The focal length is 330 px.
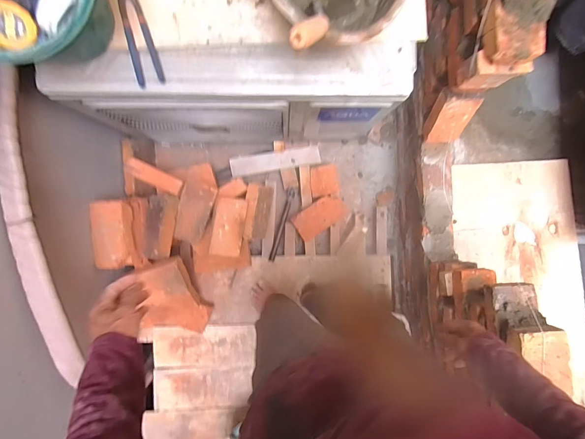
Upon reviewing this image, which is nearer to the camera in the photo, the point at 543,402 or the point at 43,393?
the point at 543,402

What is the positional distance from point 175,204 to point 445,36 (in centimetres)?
89.6

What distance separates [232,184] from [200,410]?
0.798 metres

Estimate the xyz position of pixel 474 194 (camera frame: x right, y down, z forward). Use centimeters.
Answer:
(64.4, -8.8, 111.3)

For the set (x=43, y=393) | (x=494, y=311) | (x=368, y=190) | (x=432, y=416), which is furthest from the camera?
(x=368, y=190)

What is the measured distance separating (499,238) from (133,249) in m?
1.196

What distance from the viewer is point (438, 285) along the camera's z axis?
92.4 centimetres

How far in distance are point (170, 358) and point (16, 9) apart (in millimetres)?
1024

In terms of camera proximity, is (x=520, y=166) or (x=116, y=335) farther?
(x=520, y=166)

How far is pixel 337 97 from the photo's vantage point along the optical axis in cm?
74.6

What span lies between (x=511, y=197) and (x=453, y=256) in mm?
364

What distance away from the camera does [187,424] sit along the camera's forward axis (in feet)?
3.886

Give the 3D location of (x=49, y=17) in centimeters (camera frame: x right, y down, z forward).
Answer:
(-38.3, -32.1, 55.9)

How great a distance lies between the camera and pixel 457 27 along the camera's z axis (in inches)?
29.87

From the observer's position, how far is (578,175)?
115.1 centimetres

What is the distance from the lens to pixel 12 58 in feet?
1.832

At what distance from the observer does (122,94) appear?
743mm

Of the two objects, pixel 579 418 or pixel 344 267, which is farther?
pixel 344 267

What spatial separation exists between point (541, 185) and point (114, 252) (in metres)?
1.398

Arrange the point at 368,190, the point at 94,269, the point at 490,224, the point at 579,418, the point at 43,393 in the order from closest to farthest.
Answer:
the point at 579,418 → the point at 43,393 → the point at 94,269 → the point at 490,224 → the point at 368,190

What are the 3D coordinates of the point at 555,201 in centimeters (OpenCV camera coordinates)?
(92.2, -6.3, 108.0)

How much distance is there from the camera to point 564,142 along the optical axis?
1.172 metres

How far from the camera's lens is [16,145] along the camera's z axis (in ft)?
2.321
